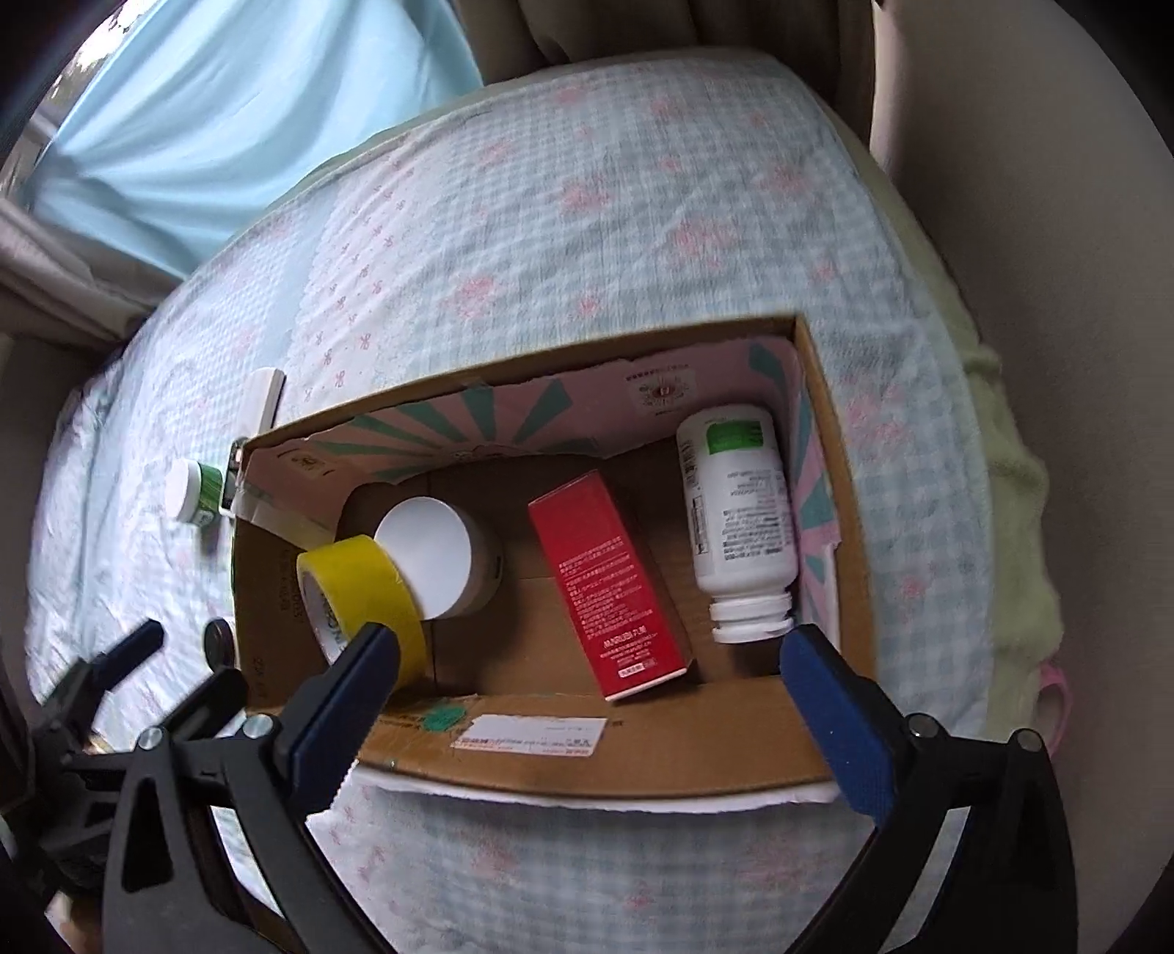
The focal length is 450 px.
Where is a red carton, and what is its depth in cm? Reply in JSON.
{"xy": [609, 580], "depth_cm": 20.4}
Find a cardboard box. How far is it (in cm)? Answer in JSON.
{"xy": [588, 764], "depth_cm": 15.3}
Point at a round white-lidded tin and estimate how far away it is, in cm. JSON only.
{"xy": [434, 558], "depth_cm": 23.0}
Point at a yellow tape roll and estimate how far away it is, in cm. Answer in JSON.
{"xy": [367, 594], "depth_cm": 20.9}
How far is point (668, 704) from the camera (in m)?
0.192
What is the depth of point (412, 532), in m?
0.236
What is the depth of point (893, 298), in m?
0.221
